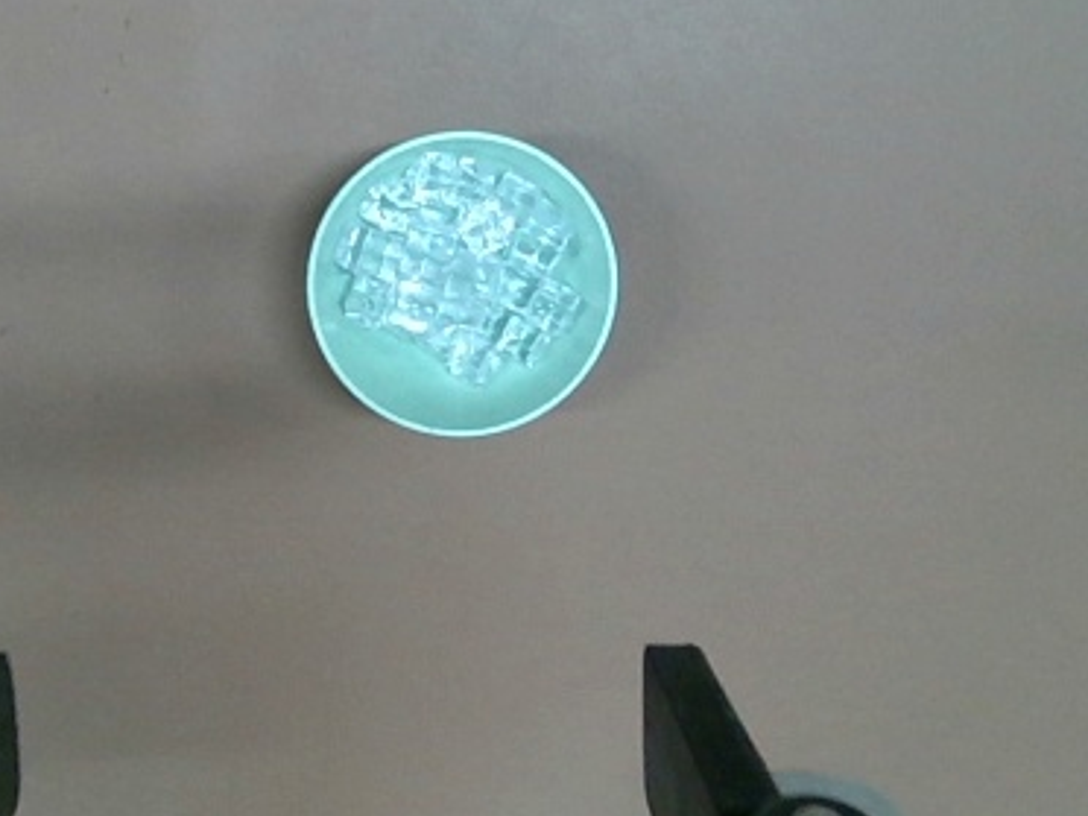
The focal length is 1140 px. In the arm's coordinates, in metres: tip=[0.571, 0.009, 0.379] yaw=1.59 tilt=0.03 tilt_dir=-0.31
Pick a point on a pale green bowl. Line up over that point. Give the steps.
Pale green bowl: pixel (393, 375)
Spot straight below the gripper: (379, 283)
Error right in the picture ≈ 0.005 m
Error up in the picture ≈ -0.042 m
Picture right, in the arm's axes = (cos(yaw), sin(yaw)) = (cos(1.59), sin(1.59)) = (-0.019, 1.000)
Picture up, in the arm's axes = (-sin(yaw), cos(yaw)) = (-1.000, -0.019)
Move = error right × picture right + error up × picture up = 0.005 × (-0.019, 1.000) + (-0.042) × (-1.000, -0.019) = (0.042, 0.006) m
New position = tip + move = (0.571, 0.009) + (0.042, 0.006) = (0.613, 0.015) m
Length of the move = √(0.042² + 0.006²) = 0.042 m
Already lined up (within 0.02 m)? 0.042 ≥ 0.02, so no
